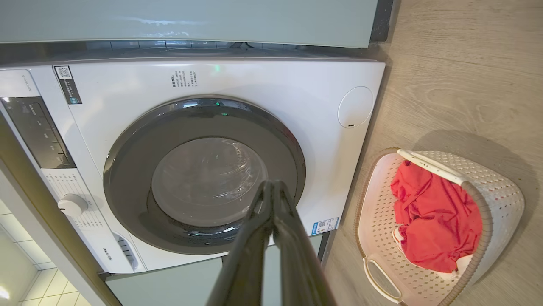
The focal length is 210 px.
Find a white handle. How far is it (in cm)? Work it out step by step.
Location: (415, 157)
Opposite edges: (398, 149), (465, 181)
Size in pixels = √((465 - 398)² + (181 - 149)²) = 74 px
Actual size ≈ 10.3 cm
Distance from the camera = focal length · actual size / size in pixels = 210 · 10.3 / 74 = 29.2 cm
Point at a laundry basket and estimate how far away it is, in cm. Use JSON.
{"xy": [423, 288], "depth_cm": 39.8}
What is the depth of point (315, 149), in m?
0.579
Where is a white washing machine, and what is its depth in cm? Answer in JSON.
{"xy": [155, 133], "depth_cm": 41.6}
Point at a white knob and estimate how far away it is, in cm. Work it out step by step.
Location: (72, 205)
Opposite edges: (64, 196), (81, 213)
Size in pixels = √((81 - 64)² + (213 - 196)²) = 24 px
Actual size ≈ 5.3 cm
Distance from the camera = focal length · actual size / size in pixels = 210 · 5.3 / 24 = 46.4 cm
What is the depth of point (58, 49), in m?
0.380
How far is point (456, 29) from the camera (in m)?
0.382
